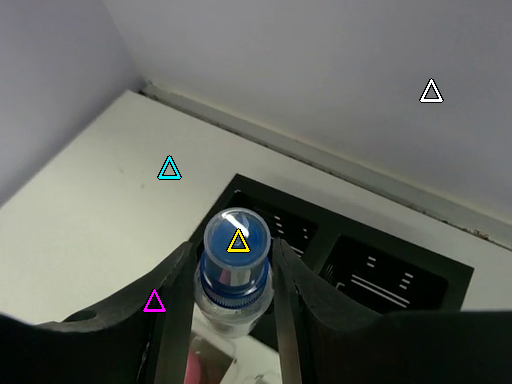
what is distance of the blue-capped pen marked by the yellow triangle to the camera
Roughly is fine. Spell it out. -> One hundred twenty-two millimetres.
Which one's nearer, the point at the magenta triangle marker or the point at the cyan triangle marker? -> The point at the magenta triangle marker.
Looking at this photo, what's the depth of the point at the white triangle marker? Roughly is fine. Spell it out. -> Three hundred twenty-six millimetres.
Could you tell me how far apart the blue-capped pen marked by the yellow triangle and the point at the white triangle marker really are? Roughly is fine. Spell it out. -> Two hundred eighty-five millimetres.
